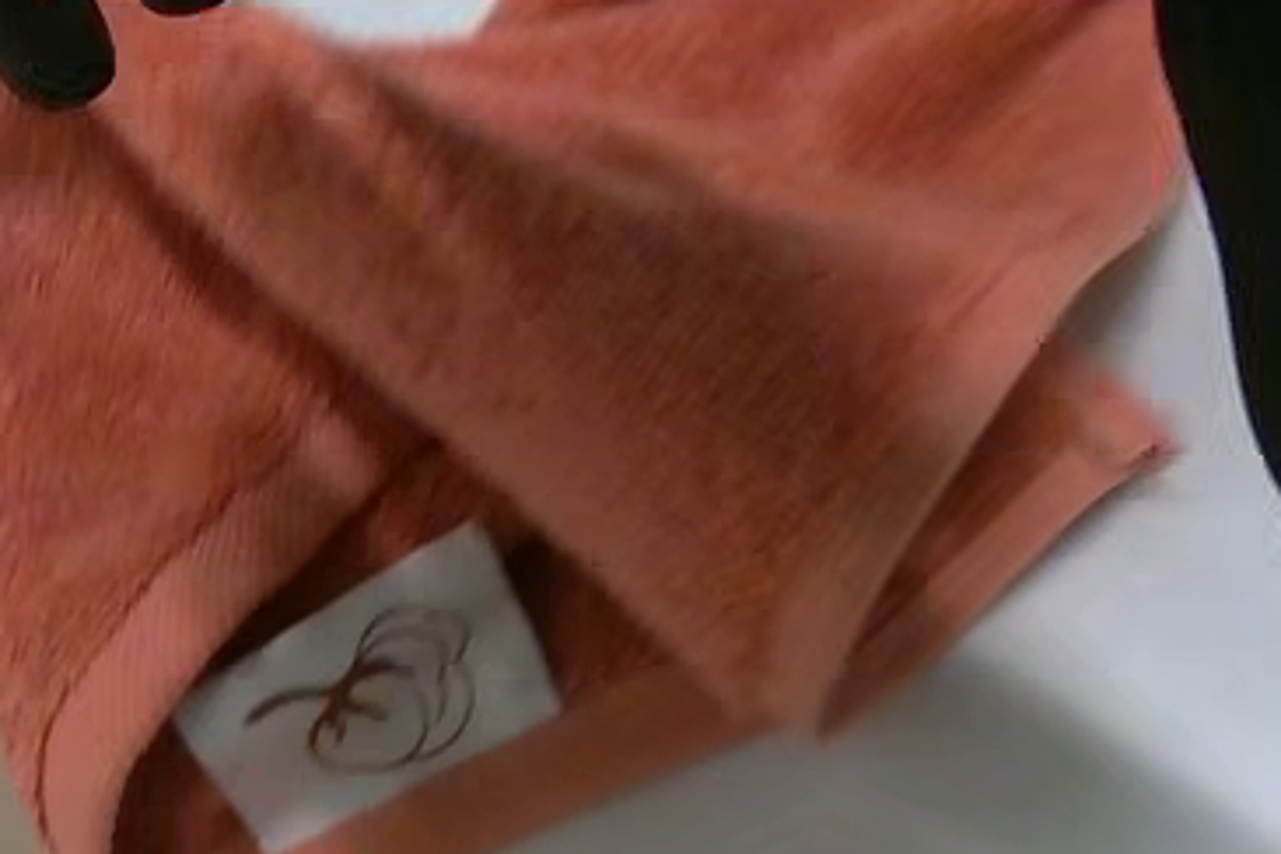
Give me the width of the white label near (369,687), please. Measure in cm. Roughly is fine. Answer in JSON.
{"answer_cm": 3}

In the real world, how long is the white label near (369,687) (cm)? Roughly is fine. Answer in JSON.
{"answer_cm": 5}

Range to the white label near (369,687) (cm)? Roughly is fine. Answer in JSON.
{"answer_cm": 21}

